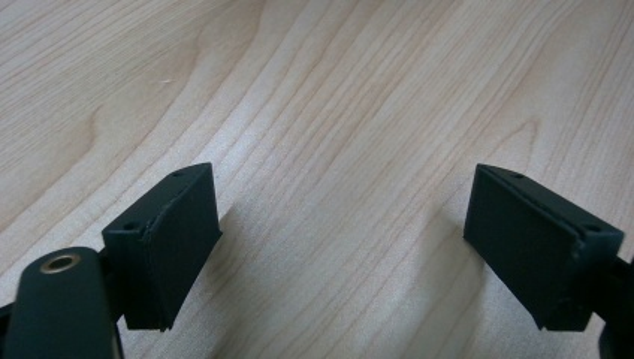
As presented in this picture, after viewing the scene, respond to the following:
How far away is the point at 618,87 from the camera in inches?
5.06

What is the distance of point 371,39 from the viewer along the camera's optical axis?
0.139m

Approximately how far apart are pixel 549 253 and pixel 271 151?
84 mm

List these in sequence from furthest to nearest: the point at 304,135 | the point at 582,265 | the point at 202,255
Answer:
the point at 304,135, the point at 202,255, the point at 582,265

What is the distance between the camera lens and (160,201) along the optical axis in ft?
0.231

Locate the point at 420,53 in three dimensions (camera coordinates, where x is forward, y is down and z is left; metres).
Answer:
(0.136, -0.053, -0.044)

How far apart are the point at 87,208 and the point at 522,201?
0.126 meters

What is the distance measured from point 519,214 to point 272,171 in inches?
2.87

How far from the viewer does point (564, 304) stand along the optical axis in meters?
0.065

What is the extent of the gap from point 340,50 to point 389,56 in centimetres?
2.1

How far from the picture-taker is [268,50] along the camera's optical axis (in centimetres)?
13.7

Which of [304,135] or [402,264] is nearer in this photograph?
[402,264]

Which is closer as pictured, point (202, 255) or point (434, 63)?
point (202, 255)

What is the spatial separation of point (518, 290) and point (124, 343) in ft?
0.331

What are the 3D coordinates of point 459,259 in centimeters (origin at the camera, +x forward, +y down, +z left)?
(9.8, 2.4, -4.3)

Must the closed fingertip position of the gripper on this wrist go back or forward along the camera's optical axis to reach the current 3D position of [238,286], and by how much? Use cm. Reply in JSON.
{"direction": "back", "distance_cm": 1.8}

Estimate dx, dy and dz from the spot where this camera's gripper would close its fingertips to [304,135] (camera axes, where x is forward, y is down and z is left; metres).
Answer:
(0.004, -0.024, 0.014)

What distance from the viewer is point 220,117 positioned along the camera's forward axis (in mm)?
121

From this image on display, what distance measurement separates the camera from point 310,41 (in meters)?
0.139

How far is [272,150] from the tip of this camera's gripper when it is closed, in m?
0.031

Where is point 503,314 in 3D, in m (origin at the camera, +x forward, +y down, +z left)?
(0.092, 0.038, -0.053)

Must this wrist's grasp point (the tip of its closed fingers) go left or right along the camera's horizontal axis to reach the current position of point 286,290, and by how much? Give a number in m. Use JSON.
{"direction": "left", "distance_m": 0.019}

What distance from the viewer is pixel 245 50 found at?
0.136 m

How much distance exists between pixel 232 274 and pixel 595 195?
12.1 centimetres

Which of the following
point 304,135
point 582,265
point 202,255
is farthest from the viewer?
point 304,135

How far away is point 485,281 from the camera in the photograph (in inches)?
3.76
